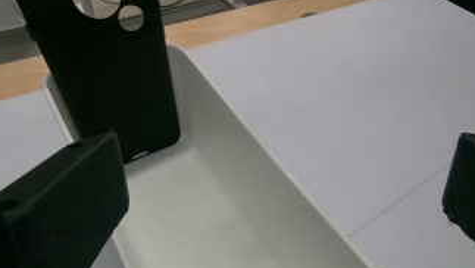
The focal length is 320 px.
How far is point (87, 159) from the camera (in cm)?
7.2
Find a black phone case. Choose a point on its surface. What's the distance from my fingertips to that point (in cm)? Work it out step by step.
Where the fingertips would meet: pixel (278, 157), depth ≈ 10.8 cm
Black phone case: pixel (108, 62), depth ≈ 21.8 cm
Forward = object depth - fingertip depth = 21.8 - 10.8 = 11.0 cm
Right of the fingertips ≈ -11.2 cm
Down from the fingertips ≈ -7.0 cm
Straight-line distance = sqrt(forward^2 + right^2 + down^2) = sqrt(11.0^2 + (-11.2)^2 + (-7.0)^2) = 17.2 cm
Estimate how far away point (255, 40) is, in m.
0.432
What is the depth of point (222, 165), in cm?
25.4
